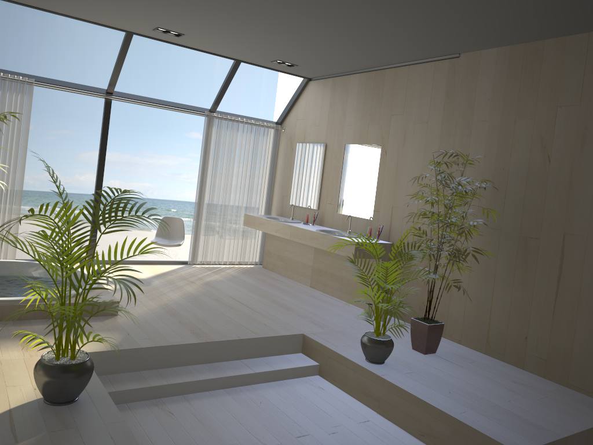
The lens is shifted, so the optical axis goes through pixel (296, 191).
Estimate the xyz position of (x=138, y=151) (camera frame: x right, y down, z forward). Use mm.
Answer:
(-5066, -1290, 16456)

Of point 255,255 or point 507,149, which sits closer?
point 507,149

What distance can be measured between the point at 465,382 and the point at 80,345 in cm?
279

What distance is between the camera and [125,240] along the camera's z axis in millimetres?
2741

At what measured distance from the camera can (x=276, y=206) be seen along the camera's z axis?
7577 millimetres

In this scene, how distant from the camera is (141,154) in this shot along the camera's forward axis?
54.1 ft

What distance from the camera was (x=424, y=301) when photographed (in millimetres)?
5143

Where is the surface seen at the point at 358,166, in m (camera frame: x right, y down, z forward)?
(0.75, -0.30, 6.15)

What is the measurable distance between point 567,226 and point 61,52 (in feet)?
49.6

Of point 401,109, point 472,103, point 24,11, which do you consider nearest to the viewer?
point 472,103

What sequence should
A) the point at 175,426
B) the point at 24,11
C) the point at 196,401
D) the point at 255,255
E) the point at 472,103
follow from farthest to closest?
the point at 24,11 → the point at 255,255 → the point at 472,103 → the point at 196,401 → the point at 175,426

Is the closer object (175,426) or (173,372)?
(175,426)

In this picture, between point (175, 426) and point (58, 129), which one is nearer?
point (175, 426)

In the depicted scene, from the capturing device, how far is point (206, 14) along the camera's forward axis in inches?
187

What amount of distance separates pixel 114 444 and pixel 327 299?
3750mm

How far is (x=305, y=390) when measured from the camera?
12.9 ft

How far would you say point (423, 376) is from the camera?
149 inches

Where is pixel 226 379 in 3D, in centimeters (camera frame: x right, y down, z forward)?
(-52, 139, 379)

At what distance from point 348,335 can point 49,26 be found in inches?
564

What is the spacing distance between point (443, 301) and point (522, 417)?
1.72 m

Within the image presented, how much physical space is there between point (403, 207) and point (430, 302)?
132 centimetres

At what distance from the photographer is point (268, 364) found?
4145mm

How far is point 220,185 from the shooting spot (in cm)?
708
